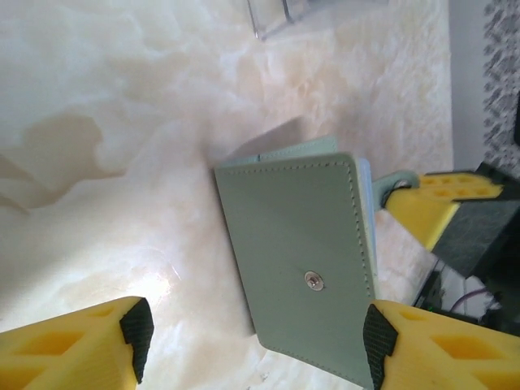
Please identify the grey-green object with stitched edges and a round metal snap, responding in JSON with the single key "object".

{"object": "notebook"}

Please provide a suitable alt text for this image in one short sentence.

A grey-green notebook with a snap fastener stands on a marbled beige surface near yellow and black gripper fingers.

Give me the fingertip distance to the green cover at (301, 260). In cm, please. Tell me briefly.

5.0 centimetres.

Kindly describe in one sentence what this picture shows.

The picture shows a grey-green, stitched notebook on a cream marbled surface, with yellow and black gripper fingers at the lower edge and another yellow and black device at the right.

